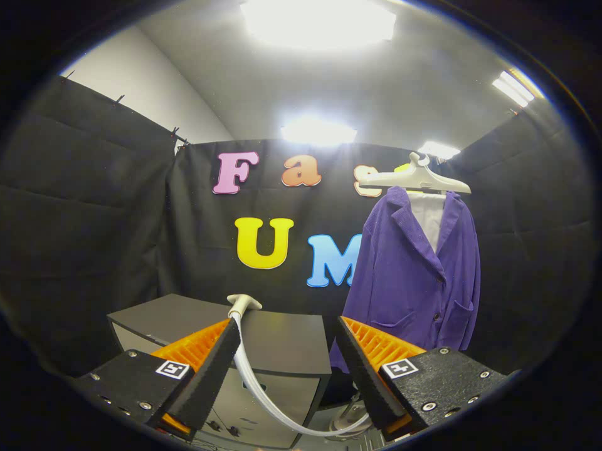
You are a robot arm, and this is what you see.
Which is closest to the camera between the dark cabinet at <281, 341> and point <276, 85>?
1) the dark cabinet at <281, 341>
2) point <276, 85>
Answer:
1
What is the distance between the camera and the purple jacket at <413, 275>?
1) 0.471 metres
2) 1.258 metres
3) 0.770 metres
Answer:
1
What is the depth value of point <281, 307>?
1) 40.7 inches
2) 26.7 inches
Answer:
1
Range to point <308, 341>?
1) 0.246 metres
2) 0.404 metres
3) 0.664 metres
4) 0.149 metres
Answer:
2
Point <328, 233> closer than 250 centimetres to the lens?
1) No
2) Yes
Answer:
2
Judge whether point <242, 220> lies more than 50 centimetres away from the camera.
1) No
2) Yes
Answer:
2
